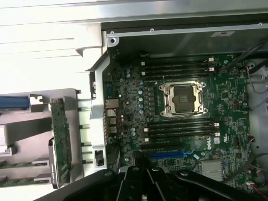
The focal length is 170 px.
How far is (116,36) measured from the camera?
205mm

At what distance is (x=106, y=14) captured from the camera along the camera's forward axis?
0.371 metres

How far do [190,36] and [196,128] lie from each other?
0.633 feet

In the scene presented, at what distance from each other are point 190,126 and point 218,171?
11.3 cm

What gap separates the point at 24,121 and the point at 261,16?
0.383 metres

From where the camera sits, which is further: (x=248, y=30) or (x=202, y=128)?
(x=202, y=128)

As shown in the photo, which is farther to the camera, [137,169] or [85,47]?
[85,47]

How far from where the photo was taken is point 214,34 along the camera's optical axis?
249 mm

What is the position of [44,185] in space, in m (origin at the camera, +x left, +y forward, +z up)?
(0.201, 0.367, -0.186)

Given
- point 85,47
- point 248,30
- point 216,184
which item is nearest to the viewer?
point 216,184

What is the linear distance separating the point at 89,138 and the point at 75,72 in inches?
5.95

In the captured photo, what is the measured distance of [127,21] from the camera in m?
0.203

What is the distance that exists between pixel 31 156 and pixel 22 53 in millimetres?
233

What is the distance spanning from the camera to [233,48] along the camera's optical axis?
0.325 metres

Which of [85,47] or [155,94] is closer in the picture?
[85,47]

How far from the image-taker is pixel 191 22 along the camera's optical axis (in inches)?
8.11

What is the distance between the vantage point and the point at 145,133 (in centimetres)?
33.9

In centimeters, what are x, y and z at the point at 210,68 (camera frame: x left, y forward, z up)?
(-15.8, 34.0, 7.2)

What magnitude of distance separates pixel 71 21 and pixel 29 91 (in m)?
0.185

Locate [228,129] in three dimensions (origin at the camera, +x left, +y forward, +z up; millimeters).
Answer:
(-206, 357, -60)

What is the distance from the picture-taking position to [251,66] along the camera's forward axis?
0.369m

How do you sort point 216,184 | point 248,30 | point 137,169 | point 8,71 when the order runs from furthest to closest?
point 8,71
point 248,30
point 137,169
point 216,184

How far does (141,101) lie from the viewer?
353mm
